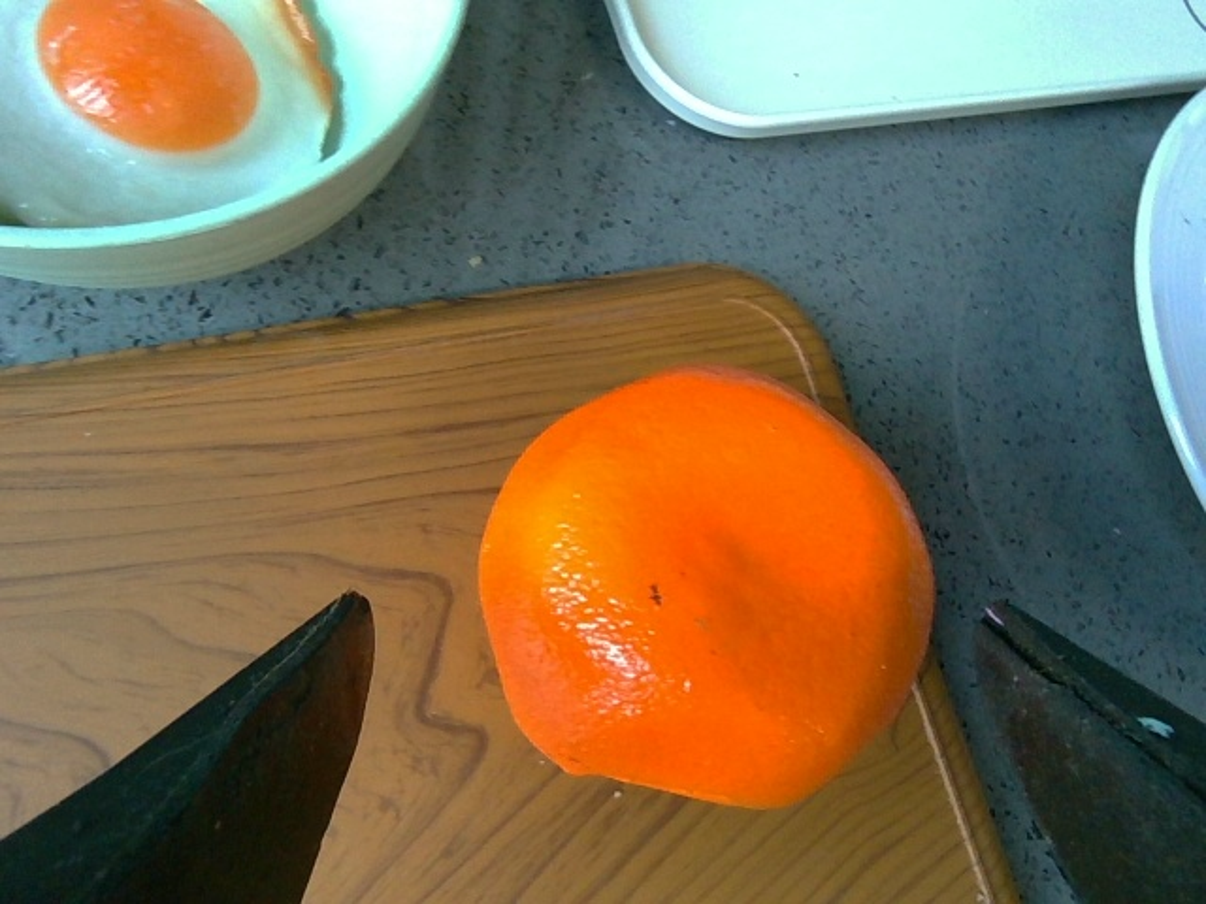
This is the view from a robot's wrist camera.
(1) 5 cm wide hole, the orange at (705, 575) pass or not
Solution: No
(2) hey which is further back, the plate at (1171, 230) or the wooden board at (198, 490)
Use a full sentence.
Solution: From the camera's viewpoint, the farther of the plate at (1171, 230) and the wooden board at (198, 490) is the plate.
(3) The orange at (705, 575) — depth? Use a full sentence.
Solution: The orange at (705, 575) has a depth from the camera of 10.4 cm.
